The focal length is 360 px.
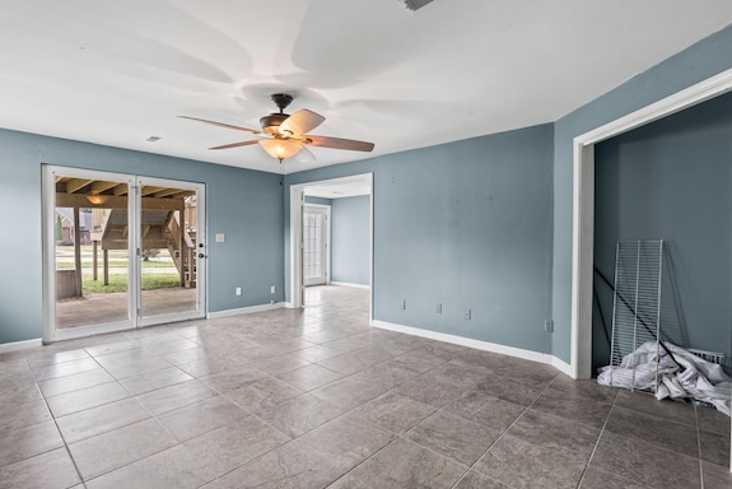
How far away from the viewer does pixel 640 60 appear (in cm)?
247

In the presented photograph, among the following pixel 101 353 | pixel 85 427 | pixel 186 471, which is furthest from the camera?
pixel 101 353

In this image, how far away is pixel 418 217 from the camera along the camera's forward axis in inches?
195

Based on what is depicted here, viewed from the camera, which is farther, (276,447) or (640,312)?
(640,312)

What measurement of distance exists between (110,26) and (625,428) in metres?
4.18

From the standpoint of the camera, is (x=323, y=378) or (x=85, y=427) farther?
(x=323, y=378)

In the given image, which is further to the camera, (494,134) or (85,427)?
(494,134)

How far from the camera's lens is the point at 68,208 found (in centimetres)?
479

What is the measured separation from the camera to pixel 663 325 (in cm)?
335

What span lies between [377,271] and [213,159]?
10.2ft

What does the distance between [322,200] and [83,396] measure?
7.52 m

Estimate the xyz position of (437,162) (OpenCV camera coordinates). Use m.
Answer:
(0.94, -1.08, 4.76)

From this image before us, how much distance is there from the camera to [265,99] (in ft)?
10.6

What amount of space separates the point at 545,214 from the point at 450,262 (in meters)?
1.28

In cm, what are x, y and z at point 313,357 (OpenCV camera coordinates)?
(-58, 125, 403)

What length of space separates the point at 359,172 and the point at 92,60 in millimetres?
3608

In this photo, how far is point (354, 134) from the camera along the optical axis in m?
4.31

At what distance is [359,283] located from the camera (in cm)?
981

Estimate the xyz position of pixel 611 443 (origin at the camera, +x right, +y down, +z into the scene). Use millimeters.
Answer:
(1591, 1289, 2324)

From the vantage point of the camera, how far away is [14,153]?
4.24 meters

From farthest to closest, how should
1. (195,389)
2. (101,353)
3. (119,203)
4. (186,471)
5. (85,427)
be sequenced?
(119,203) > (101,353) > (195,389) > (85,427) > (186,471)

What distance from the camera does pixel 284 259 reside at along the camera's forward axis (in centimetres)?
699

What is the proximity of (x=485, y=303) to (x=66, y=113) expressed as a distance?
4864 mm
